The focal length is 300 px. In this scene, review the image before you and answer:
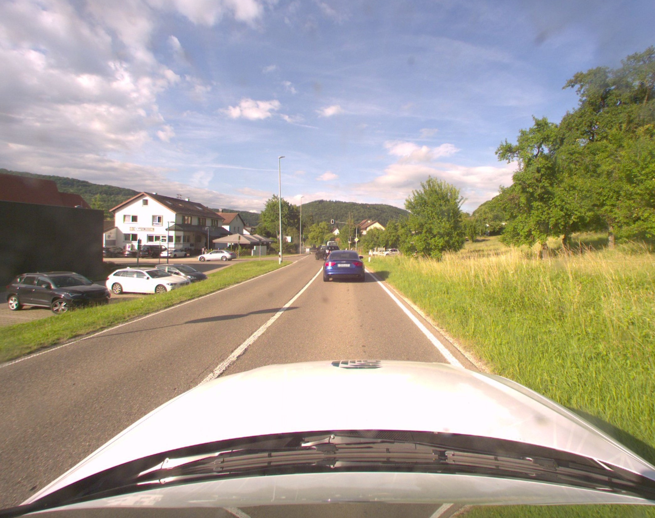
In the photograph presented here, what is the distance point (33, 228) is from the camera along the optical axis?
77.4ft

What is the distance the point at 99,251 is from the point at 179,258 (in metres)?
21.6

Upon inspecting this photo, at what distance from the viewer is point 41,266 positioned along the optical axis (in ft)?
79.3

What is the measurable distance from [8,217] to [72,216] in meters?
3.80

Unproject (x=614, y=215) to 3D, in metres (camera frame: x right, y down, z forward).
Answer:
(15.25, -2.26, 14.84)

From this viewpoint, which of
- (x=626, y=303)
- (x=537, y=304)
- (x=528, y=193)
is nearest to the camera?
(x=626, y=303)

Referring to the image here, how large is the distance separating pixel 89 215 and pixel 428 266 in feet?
90.9

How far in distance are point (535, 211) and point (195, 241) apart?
5405 cm

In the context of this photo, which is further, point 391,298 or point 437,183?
point 437,183

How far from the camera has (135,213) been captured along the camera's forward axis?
5181 centimetres

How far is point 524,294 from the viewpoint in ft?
21.0

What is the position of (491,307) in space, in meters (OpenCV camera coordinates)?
(3.32, 0.97, 5.93)

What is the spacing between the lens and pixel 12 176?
6267cm

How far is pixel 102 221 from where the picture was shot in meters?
28.0

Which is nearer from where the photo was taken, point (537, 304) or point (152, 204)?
point (537, 304)

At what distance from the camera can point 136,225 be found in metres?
51.9

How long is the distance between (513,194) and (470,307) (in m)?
15.1

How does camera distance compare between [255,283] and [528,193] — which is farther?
[528,193]

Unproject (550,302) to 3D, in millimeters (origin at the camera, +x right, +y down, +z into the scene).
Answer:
(4432, 851, 5718)

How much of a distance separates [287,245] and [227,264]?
21.5 metres

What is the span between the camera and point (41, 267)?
79.4 ft

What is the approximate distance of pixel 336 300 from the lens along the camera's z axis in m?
8.72

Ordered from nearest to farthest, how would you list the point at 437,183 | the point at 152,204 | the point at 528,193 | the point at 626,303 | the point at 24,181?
the point at 626,303 < the point at 528,193 < the point at 437,183 < the point at 152,204 < the point at 24,181
